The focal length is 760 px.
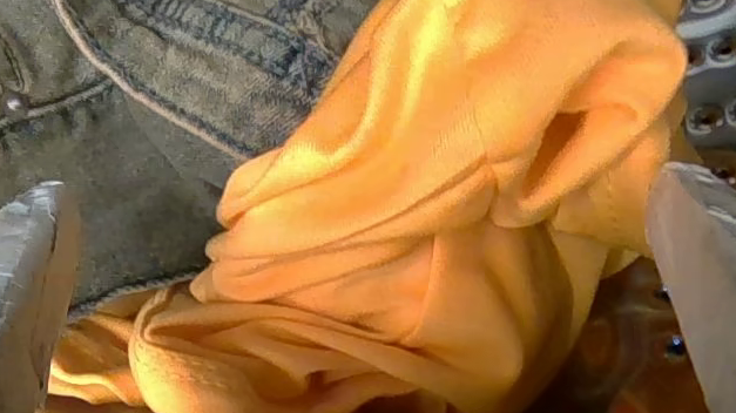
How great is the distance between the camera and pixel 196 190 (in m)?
0.185

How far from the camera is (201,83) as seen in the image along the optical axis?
0.172 meters

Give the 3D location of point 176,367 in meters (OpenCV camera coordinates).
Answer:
(-0.040, 0.034, 0.155)

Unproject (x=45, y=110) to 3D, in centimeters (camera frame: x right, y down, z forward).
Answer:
(-8.2, -2.4, 18.5)

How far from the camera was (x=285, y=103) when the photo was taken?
0.169 m

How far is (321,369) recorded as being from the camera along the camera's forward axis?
0.159 meters

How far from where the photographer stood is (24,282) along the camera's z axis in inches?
3.57

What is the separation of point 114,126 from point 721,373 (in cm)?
14.8

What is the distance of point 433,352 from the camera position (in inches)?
6.44

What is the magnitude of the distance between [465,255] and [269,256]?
41 mm

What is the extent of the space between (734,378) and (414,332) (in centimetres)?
7.7

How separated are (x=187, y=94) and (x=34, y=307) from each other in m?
0.089

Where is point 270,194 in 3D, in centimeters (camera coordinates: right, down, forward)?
(-2.0, -0.2, 15.0)

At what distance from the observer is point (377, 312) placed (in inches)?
6.39

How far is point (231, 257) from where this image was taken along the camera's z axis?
0.159 meters

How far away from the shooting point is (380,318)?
164 mm
